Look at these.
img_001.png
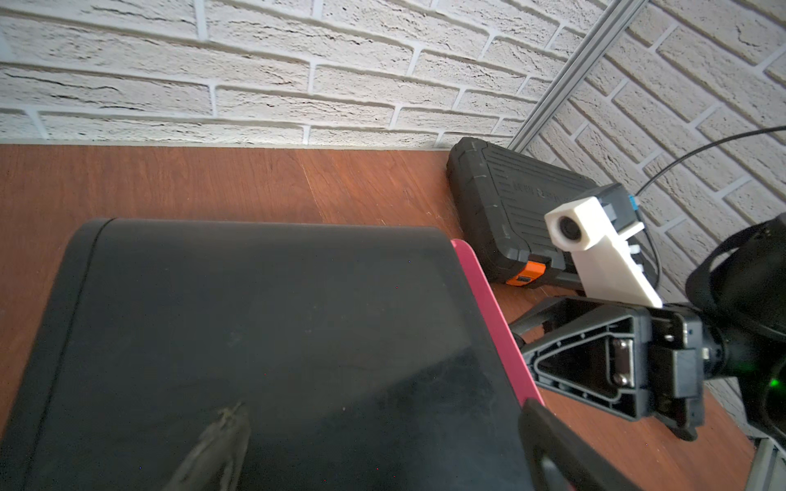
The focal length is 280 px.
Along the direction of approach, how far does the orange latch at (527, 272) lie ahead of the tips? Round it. 0.29 m
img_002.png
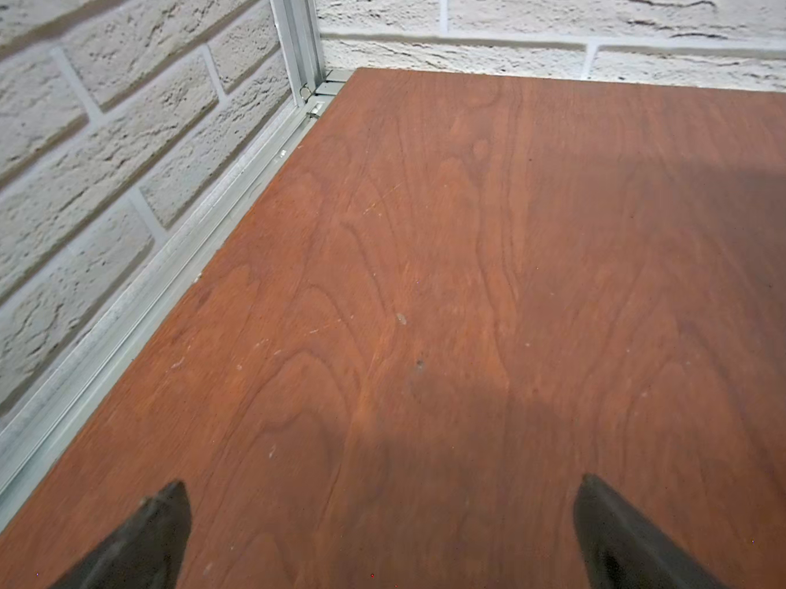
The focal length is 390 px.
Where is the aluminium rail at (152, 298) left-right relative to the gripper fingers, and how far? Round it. Left: 0.16 m
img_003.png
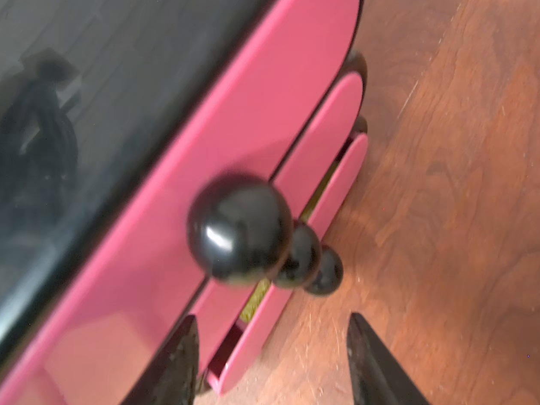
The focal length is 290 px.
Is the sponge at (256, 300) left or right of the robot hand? Left
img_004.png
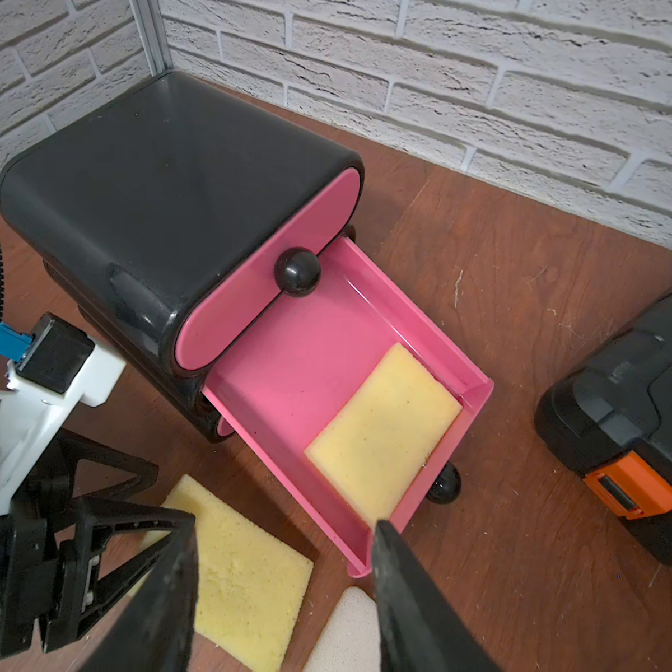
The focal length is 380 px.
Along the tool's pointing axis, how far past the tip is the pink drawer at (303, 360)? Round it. 0.21 m
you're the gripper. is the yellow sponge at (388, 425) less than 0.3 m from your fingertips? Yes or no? Yes
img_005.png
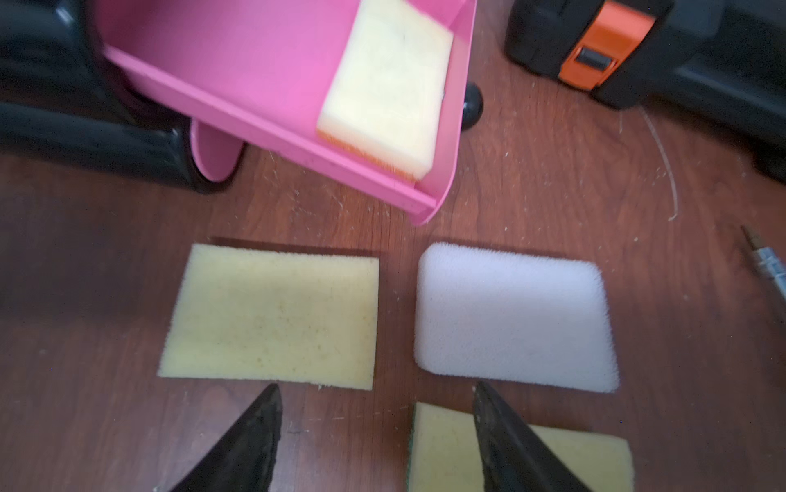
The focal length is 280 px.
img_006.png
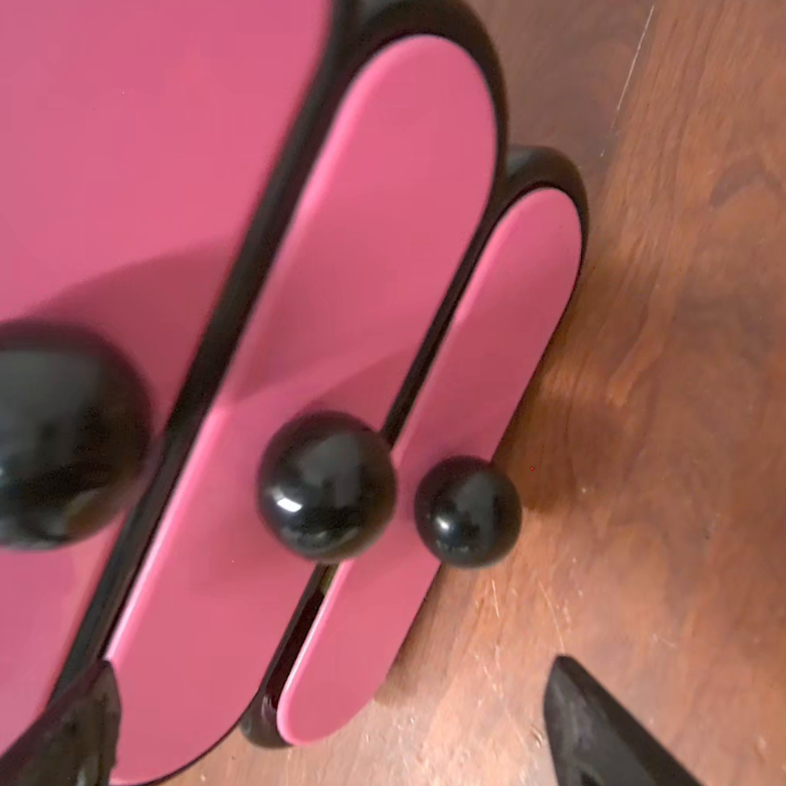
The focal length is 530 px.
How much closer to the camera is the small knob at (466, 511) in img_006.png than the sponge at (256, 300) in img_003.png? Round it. 0.02 m
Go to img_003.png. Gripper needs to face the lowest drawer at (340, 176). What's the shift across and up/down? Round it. Right: 0.04 m, up: 0.00 m
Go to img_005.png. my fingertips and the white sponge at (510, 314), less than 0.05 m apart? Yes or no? No
